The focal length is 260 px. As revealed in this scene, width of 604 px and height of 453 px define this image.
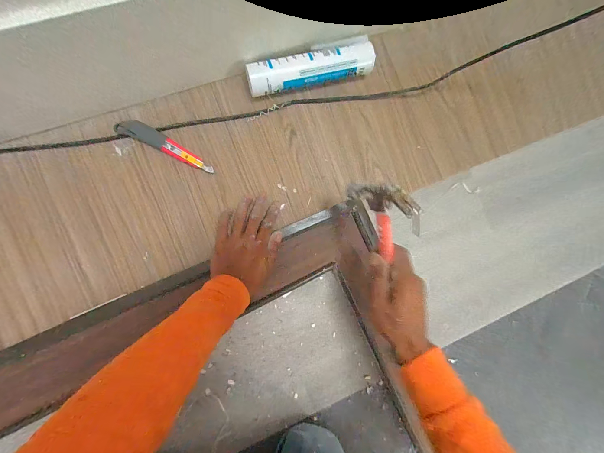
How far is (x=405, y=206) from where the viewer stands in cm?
29.9

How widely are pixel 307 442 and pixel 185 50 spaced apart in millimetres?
628

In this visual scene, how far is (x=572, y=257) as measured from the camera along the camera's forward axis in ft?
1.815

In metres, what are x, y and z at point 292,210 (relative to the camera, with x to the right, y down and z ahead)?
(-0.017, -0.028, 0.470)

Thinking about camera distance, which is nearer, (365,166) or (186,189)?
(186,189)

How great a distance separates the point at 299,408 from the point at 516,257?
0.521 m

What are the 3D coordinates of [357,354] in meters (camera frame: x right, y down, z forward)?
(0.103, 0.239, 0.489)

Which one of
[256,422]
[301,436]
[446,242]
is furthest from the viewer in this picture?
[446,242]

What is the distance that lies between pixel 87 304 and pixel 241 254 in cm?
26.0

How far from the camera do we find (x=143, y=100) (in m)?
0.431

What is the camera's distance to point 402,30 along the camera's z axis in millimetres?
518

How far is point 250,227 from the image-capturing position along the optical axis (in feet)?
1.382

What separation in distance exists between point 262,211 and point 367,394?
0.392 metres

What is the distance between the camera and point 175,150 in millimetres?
430

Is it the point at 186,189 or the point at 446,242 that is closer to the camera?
the point at 186,189

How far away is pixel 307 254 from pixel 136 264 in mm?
284

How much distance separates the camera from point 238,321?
0.452m

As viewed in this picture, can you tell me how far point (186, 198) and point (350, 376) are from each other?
434 mm

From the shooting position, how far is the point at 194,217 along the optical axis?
44.7 centimetres

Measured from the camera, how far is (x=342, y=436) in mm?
483

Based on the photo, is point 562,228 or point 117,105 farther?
point 562,228

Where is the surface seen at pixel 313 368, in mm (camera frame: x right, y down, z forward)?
(22, 258, 477)

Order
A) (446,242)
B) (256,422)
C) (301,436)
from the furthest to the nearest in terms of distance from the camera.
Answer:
(446,242), (256,422), (301,436)
